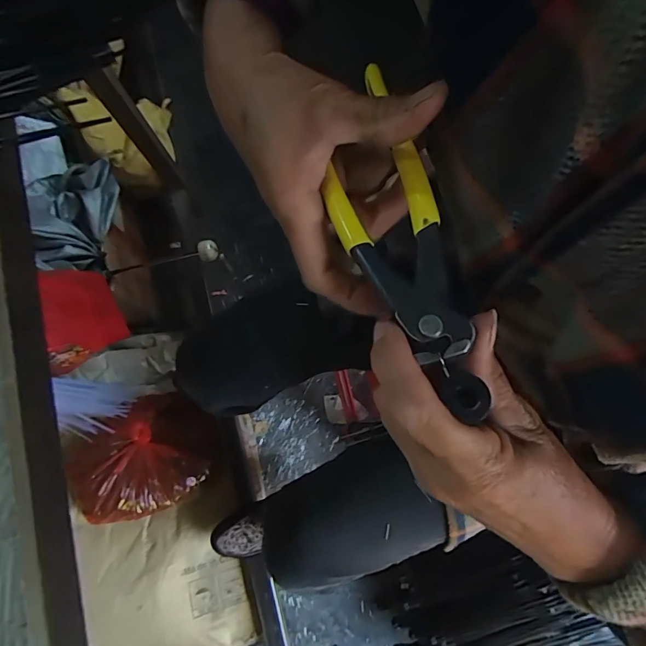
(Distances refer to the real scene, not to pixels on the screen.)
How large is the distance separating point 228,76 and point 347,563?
17.07 inches

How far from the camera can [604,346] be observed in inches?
8.04

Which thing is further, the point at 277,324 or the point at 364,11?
the point at 277,324

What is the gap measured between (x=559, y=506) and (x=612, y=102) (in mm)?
157

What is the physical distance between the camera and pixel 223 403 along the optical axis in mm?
510

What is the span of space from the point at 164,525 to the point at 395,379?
2.919 ft

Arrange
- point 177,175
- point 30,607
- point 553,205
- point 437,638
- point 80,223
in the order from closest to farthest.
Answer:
point 553,205 < point 30,607 < point 437,638 < point 80,223 < point 177,175

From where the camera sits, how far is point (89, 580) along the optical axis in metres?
0.83

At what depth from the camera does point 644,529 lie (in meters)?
0.18

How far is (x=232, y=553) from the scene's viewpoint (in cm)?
79.2

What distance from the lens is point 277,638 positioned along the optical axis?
0.80m

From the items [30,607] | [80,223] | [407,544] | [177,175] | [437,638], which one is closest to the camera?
[30,607]

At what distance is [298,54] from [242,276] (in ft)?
2.87

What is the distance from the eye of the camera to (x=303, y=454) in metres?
1.01

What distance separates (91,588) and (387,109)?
1.00 meters

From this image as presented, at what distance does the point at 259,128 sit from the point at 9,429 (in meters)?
0.22

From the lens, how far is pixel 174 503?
2.840 feet

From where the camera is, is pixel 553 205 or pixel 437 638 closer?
pixel 553 205

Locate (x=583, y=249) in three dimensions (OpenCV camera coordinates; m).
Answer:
(0.111, -0.031, 0.182)

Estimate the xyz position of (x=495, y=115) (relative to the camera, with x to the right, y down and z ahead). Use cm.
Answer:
(7.9, -9.5, 19.5)

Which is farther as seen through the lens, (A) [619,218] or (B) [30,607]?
(B) [30,607]

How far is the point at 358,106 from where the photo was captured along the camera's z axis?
175 mm

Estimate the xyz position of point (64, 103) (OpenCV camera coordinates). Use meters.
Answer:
(-0.468, -0.396, 0.768)
